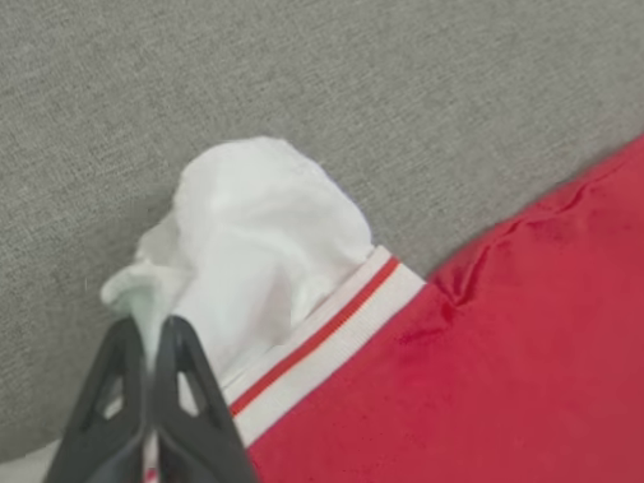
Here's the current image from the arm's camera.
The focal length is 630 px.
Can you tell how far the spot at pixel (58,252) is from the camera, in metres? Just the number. 0.173
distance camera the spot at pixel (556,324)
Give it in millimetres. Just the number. 244
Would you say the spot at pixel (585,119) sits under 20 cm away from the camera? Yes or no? no
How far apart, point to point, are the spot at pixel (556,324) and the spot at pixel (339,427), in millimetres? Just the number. 91
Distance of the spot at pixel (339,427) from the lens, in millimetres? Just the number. 195
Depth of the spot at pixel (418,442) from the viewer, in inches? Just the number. 8.1
